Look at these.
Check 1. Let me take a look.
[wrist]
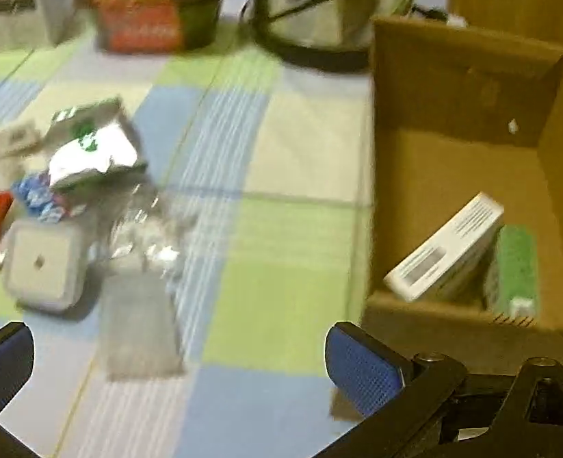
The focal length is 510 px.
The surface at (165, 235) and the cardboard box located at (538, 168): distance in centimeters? It's about 40.0 centimetres.
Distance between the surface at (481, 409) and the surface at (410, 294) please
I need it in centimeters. Somewhere around 23.0 centimetres.
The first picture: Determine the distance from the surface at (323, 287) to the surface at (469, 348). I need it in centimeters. 17.2 centimetres or so.
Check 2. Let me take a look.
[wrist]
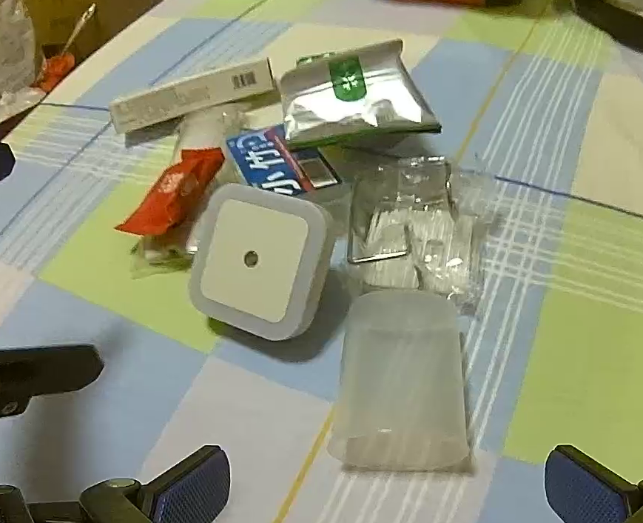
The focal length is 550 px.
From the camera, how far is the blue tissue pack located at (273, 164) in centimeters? 31.4 centimetres.
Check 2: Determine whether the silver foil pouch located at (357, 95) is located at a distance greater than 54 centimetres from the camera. No.
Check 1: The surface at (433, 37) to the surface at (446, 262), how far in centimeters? Looks like 24.6 centimetres.
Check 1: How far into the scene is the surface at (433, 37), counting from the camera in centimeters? The camera is 45.9 centimetres from the surface at (433, 37).
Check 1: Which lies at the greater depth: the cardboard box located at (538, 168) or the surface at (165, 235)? Farther: the cardboard box located at (538, 168)
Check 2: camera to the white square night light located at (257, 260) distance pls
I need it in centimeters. The depth is 25.6 centimetres.
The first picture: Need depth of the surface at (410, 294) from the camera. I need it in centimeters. 30.8 centimetres.
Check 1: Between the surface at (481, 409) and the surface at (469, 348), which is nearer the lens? The surface at (481, 409) is closer to the camera.
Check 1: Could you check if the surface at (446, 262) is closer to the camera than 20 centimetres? No.
